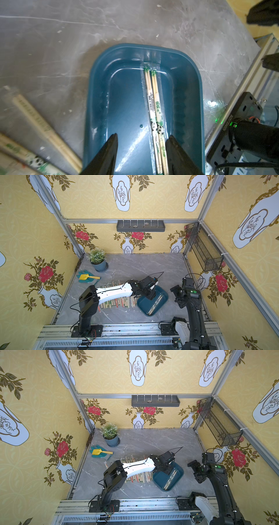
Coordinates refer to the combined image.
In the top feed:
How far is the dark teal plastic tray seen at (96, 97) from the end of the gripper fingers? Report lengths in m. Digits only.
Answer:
0.084
